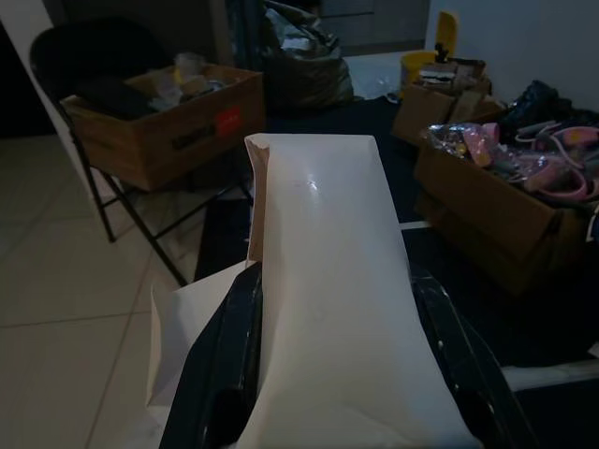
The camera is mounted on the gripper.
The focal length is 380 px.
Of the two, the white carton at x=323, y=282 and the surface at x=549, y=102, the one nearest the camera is the white carton at x=323, y=282.
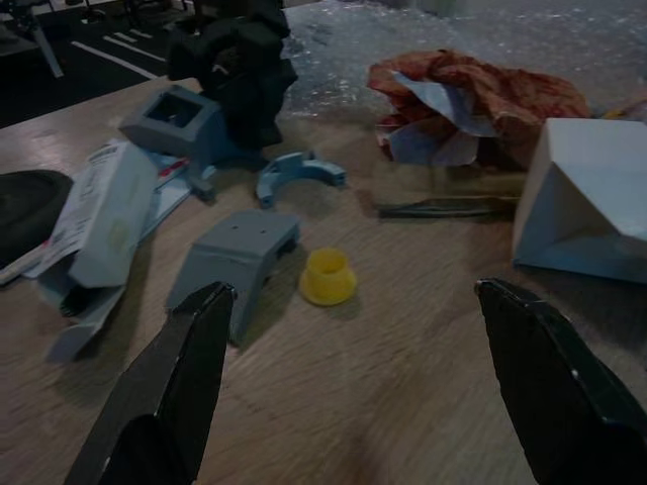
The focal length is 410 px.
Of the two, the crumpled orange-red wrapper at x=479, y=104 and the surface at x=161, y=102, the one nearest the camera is the crumpled orange-red wrapper at x=479, y=104.
